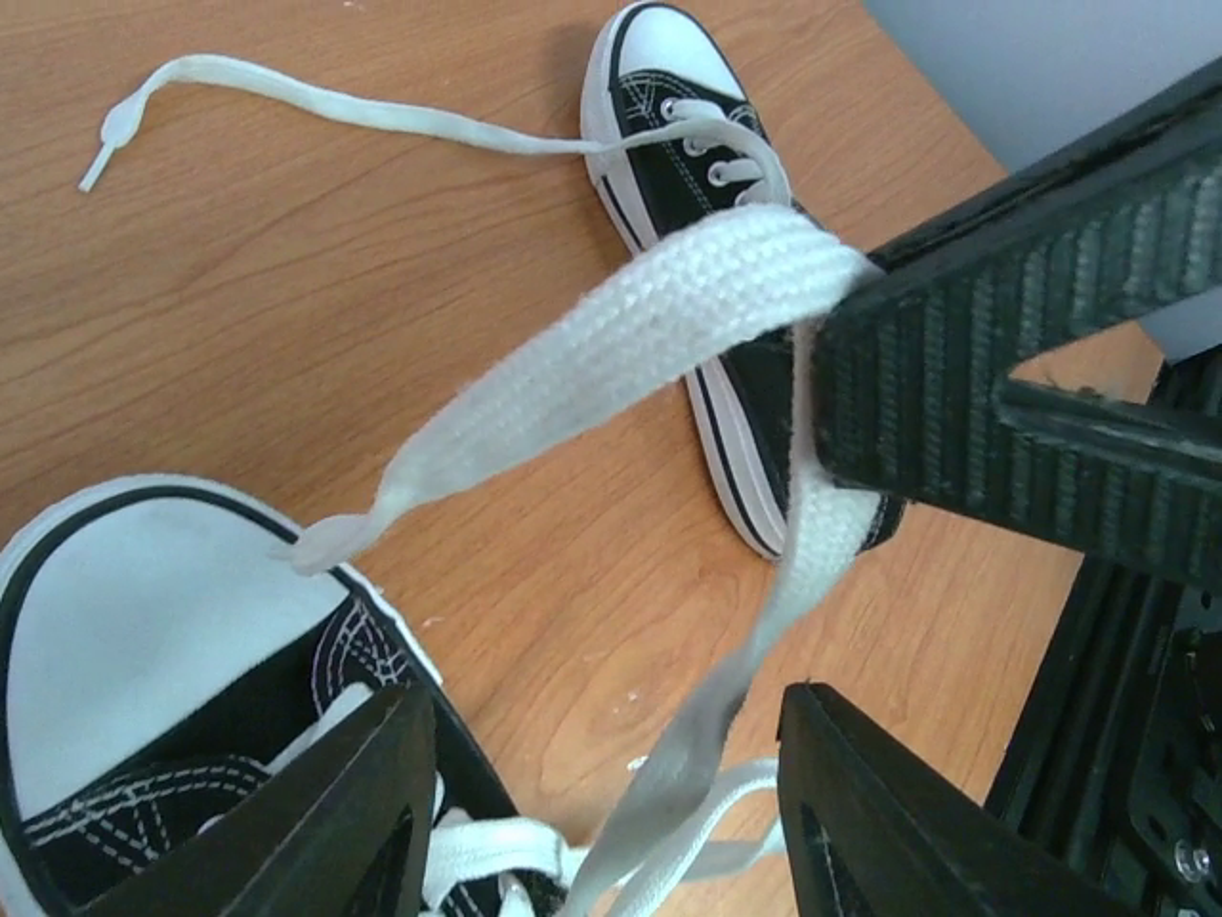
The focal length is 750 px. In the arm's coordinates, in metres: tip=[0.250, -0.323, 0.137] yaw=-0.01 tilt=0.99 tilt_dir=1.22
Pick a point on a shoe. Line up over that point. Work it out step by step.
Shoe: at (659, 71)
Going straight down, the gripper lands at: (393, 788)
Gap right in the picture ≈ 0.061 m
Gap up in the picture ≈ 0.266 m
Picture right, in the arm's axes = (cos(yaw), sin(yaw)) = (cos(-0.01), sin(-0.01)) = (1.000, -0.010)
Picture up, in the arm's axes = (-sin(yaw), cos(yaw)) = (0.010, 1.000)
Move = gap right × picture right + gap up × picture up = 0.061 × (1.000, -0.010) + 0.266 × (0.010, 1.000) = (0.064, 0.265) m
New position = tip + move = (0.250, -0.323) + (0.064, 0.265) = (0.314, -0.058) m
Length of the move = √(0.064² + 0.265²) = 0.273 m
Lined up before the move (within 0.02 m)? 0.273 ≥ 0.02, so no
